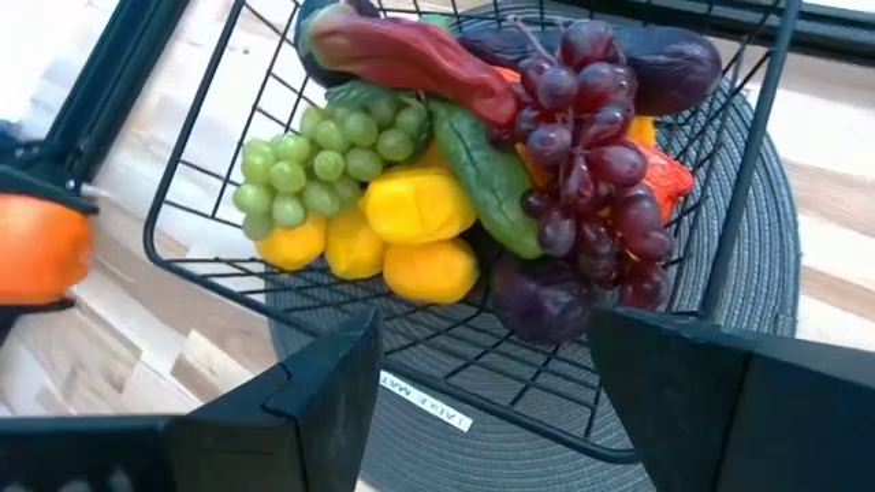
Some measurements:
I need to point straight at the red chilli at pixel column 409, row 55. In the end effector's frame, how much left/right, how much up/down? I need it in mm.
Left 29 millimeters, up 67 millimeters
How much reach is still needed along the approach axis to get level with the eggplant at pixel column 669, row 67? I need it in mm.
137 millimeters
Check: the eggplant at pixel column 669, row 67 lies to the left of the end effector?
No
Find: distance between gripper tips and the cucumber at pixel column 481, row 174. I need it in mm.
135 millimeters
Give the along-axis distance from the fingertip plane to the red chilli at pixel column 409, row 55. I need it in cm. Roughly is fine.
14 centimeters
